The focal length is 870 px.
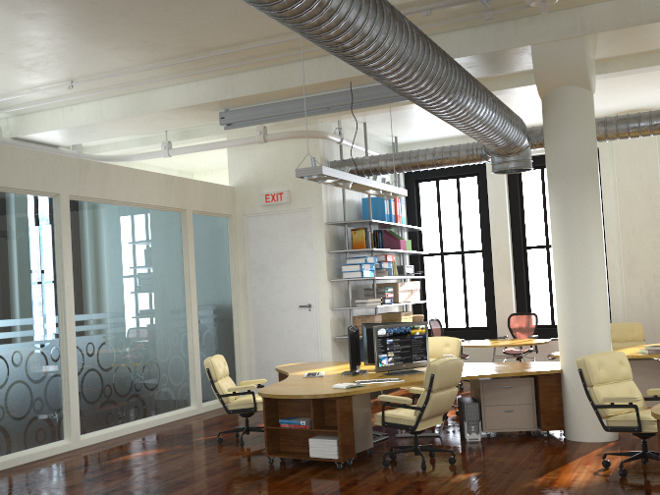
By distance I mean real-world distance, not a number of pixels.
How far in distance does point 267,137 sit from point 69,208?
12.8 feet

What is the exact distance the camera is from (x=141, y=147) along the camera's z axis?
568 inches

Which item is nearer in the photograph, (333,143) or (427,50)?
(427,50)

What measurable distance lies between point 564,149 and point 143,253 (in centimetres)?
555

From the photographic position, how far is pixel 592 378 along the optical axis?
7.97 metres

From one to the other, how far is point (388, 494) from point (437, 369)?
1.34 meters

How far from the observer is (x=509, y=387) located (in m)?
9.81

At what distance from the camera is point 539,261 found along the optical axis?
2259 cm

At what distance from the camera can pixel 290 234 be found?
45.7ft

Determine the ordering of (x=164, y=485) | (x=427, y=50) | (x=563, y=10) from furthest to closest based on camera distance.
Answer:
(x=563, y=10) > (x=164, y=485) > (x=427, y=50)

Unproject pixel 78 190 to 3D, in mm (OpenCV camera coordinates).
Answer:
(-3079, -706, 10374)

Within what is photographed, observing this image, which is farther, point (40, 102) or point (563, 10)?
point (40, 102)

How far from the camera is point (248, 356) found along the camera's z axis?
556 inches

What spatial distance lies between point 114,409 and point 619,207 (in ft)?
30.4

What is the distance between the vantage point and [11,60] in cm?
928

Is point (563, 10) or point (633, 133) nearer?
point (563, 10)

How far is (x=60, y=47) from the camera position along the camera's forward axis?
8.99m

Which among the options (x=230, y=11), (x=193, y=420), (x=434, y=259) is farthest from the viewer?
(x=434, y=259)

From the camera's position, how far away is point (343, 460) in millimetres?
8298

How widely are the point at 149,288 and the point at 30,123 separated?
2.88 metres

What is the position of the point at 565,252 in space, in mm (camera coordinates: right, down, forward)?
(2432, 61, 9554)

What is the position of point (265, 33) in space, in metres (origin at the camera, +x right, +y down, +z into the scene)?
(-0.69, -2.25, 9.20)

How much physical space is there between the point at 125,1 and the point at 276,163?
20.9ft
